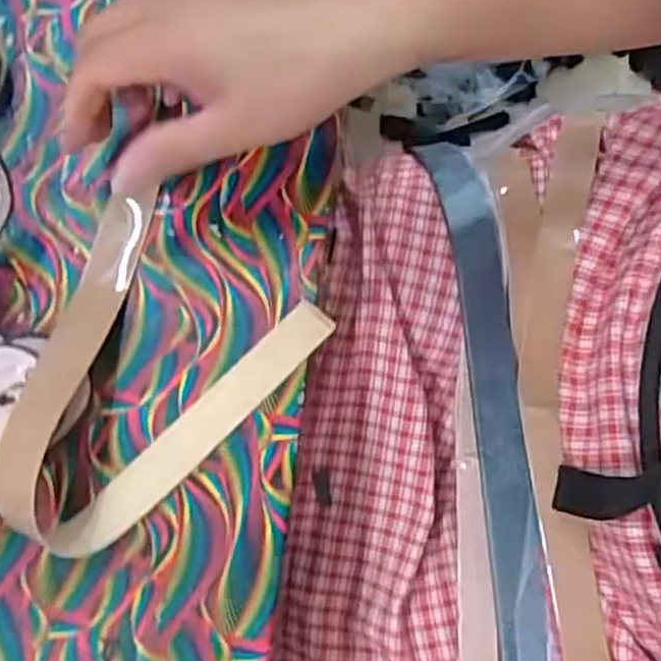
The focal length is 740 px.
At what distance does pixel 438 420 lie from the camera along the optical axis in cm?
46.4

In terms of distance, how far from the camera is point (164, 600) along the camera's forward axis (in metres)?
0.334

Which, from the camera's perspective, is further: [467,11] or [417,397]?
[417,397]

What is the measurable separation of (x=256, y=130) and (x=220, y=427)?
5.34 inches

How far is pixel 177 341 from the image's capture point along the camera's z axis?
0.360 m

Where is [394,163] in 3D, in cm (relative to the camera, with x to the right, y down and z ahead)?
(4.0, -10.4, 46.4)

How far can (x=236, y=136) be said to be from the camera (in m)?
0.323

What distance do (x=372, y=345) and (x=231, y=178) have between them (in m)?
0.123

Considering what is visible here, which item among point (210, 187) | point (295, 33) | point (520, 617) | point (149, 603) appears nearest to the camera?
point (295, 33)

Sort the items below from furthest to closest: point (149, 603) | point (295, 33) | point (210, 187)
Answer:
1. point (210, 187)
2. point (149, 603)
3. point (295, 33)

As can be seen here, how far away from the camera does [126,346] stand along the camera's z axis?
360 mm

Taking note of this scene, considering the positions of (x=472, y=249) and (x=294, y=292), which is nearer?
(x=294, y=292)

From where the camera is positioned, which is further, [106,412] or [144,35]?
[106,412]

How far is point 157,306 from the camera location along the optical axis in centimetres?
36.4

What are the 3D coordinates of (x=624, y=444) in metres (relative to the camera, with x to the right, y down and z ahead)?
(0.146, 0.057, 0.367)

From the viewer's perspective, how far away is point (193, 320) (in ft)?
1.184

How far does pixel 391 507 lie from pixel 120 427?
17.8cm

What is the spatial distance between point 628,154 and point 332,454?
24.4cm

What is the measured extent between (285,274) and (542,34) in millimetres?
160

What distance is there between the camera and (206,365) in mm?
356

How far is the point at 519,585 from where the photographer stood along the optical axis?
1.361 ft

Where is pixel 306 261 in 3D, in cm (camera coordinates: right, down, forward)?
(-1.2, -3.4, 37.0)

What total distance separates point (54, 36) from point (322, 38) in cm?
17.5
